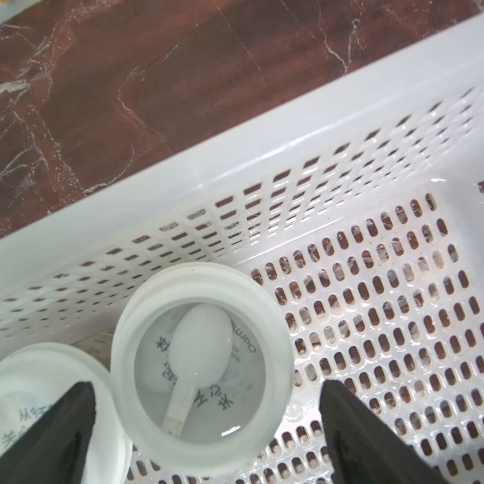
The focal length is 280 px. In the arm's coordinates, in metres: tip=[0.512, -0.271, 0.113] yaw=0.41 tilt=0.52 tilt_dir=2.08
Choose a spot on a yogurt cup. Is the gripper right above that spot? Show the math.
Yogurt cup: pixel (148, 375)
Spot straight below the gripper: (207, 380)
Gap right in the image: about -0.022 m
Gap up in the image: about 0.001 m
Image right, in the arm's axes = (cos(yaw), sin(yaw)) = (cos(0.41), sin(0.41)) = (0.917, 0.399)
Image up, in the arm's axes = (-sin(yaw), cos(yaw)) = (-0.399, 0.917)
Move = gap right * image right + gap up * image up = -0.022 * (0.917, 0.399) + 0.001 * (-0.399, 0.917) = (-0.021, -0.008) m
New position = tip + move = (0.512, -0.271) + (-0.021, -0.008) = (0.491, -0.279) m
Distance to move = sqrt((-0.021)^2 + (-0.008)^2) = 0.022 m
Lined up (within 0.02 m)? 0.022 >= 0.02, so no
